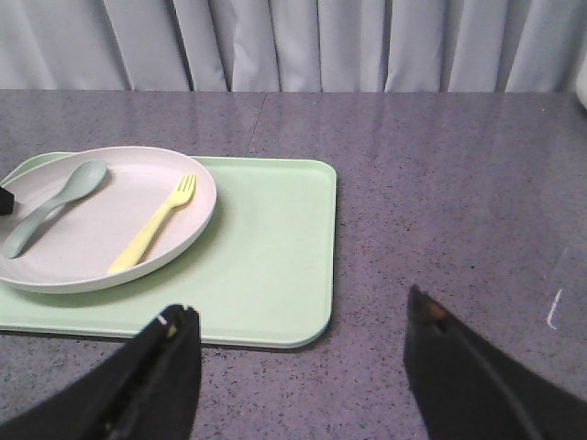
[request] Sideways distance, fingertips to the fork, in cm?
[reply] left by 12.5
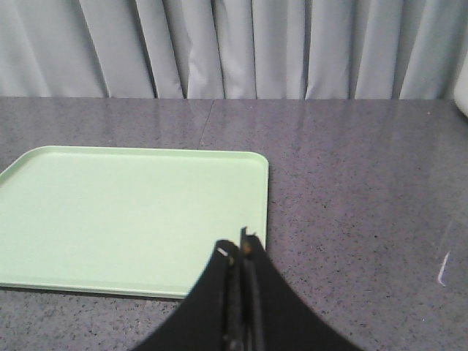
[request] Sideways distance, fingertips to the tray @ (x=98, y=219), in cm?
[reply] left by 16.6
